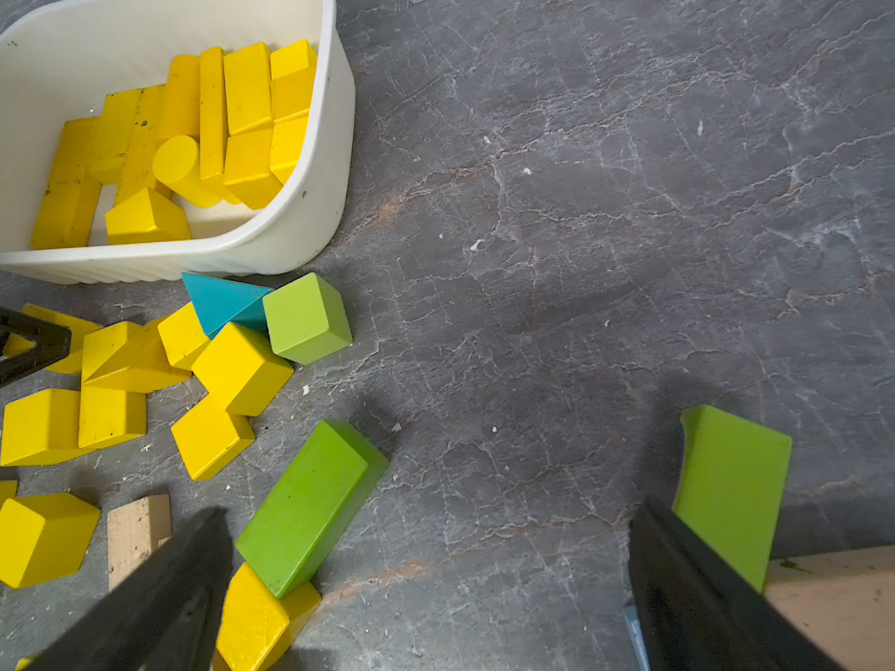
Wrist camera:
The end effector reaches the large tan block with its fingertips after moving 0.14 m to the right, 0.06 m down and 0.02 m forward.
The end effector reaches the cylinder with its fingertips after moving 0.14 m to the left, 0.03 m up and 0.19 m forward.
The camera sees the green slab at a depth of 0.15 m.
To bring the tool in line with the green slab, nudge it right.
